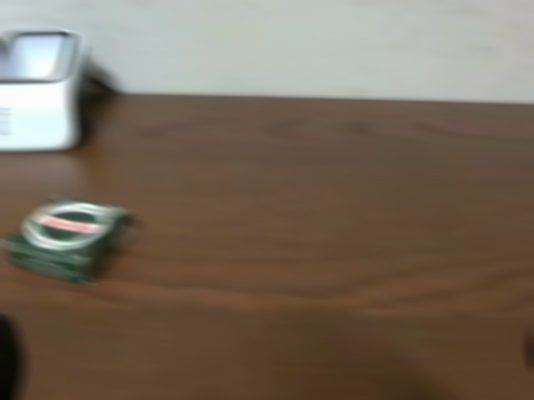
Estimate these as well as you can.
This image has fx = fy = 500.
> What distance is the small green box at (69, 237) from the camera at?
The small green box at (69, 237) sits about 13.2 inches away.
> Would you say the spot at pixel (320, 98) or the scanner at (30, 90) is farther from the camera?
The spot at pixel (320, 98) is deeper.
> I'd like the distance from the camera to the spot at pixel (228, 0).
Its depth is about 21.5 inches.
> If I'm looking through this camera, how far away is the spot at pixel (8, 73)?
Maybe 18.8 inches.
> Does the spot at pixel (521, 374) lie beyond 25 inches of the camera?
nope
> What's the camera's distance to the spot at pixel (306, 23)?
Maybe 22.0 inches.
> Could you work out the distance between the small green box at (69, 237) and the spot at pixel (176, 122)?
Close to 9.4 inches.
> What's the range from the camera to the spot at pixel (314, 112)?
22.5 inches.
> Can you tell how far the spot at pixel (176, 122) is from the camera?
Looks like 21.5 inches.
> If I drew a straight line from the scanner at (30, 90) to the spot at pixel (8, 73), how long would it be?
I'd say 1.6 inches.
